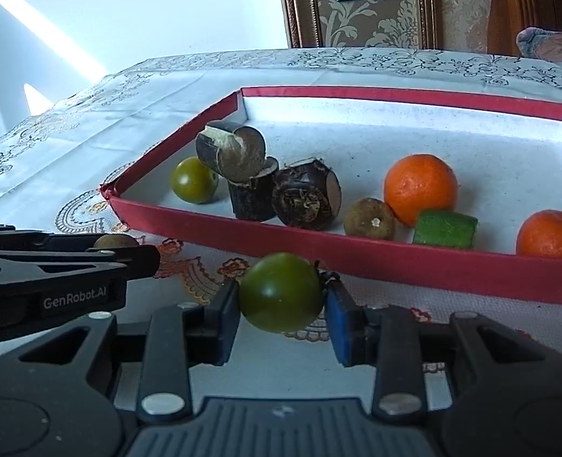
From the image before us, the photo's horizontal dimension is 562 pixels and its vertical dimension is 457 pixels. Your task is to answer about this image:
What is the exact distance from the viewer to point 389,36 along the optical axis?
92.7 centimetres

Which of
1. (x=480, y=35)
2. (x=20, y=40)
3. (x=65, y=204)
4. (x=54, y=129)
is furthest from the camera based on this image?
(x=480, y=35)

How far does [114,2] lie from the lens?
2.614 ft

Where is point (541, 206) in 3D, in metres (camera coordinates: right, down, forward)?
(0.168, -0.010, 0.222)

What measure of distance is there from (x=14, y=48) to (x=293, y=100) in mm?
865

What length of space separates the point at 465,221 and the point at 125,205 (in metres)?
0.20

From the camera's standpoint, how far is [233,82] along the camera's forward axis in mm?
529

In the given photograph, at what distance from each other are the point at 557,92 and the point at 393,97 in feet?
0.76

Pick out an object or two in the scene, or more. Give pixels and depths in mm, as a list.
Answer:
- green tomato-like fruit (281, 292): 134 mm

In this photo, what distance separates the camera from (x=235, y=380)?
17.2 centimetres

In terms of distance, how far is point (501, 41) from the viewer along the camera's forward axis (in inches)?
38.13

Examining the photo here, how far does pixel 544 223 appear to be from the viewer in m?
0.17

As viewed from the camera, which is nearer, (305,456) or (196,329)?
(305,456)

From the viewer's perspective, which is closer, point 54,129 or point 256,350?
point 256,350

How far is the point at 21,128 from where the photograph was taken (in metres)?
0.56

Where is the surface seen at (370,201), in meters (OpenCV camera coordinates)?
(0.048, -0.014, 0.215)

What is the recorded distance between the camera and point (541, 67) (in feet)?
1.47

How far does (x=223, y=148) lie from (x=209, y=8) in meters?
0.79
